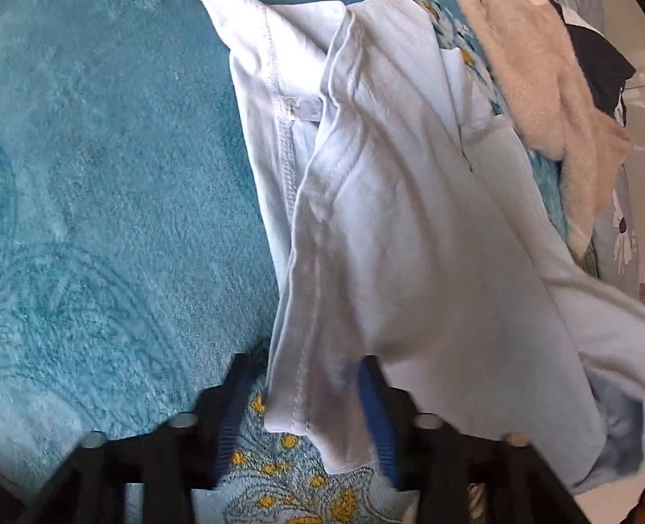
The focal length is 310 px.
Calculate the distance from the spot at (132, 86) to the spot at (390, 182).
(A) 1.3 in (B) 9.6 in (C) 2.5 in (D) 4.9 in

(D) 4.9 in

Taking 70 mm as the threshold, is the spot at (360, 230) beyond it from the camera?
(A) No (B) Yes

(B) Yes

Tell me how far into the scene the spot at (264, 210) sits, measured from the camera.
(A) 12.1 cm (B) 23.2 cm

(A) 12.1 cm

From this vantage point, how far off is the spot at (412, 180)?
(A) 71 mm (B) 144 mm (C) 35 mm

(B) 144 mm

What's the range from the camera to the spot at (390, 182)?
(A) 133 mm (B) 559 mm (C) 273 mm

(A) 133 mm

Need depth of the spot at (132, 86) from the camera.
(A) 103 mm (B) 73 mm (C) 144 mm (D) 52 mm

(A) 103 mm

